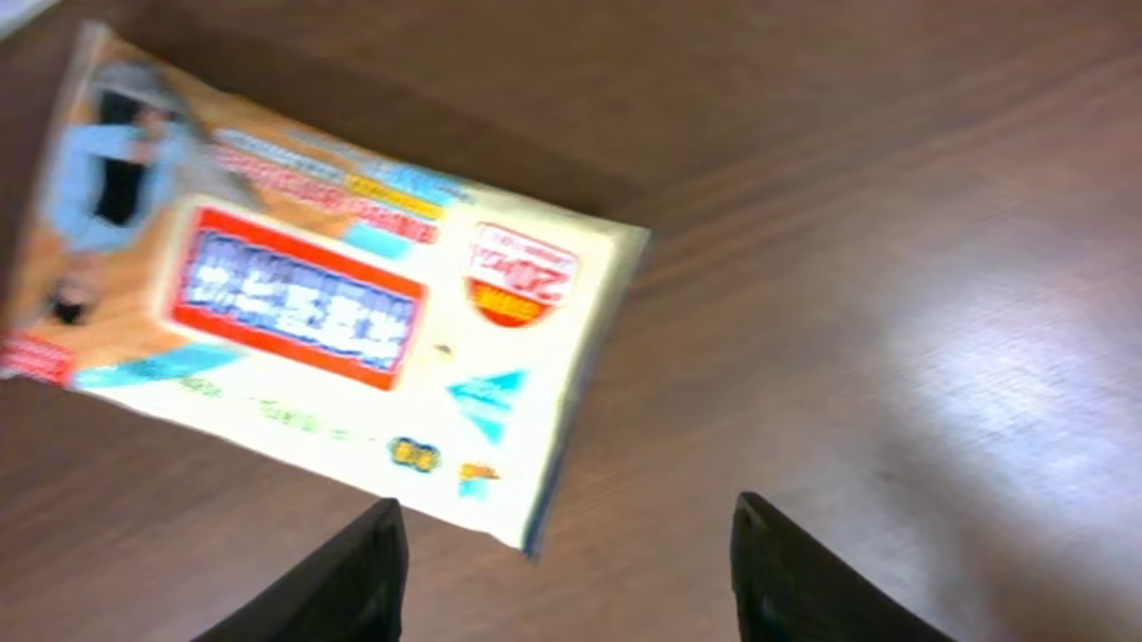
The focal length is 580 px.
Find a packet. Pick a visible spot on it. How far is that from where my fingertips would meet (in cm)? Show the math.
Where the fingertips would meet: pixel (566, 527), depth: about 9.5 cm
Packet: pixel (323, 302), depth: about 20.5 cm
Ahead = object depth - fingertip depth = 20.5 - 9.5 = 11.0 cm
Right of the fingertips: about -8.7 cm
Down from the fingertips: about -4.1 cm
Straight-line distance = sqrt(ahead^2 + right^2 + down^2) = sqrt(11.0^2 + (-8.7)^2 + (-4.1)^2) = 14.6 cm
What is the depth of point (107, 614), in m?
0.244
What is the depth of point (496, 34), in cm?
23.0
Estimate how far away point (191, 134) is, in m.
0.197
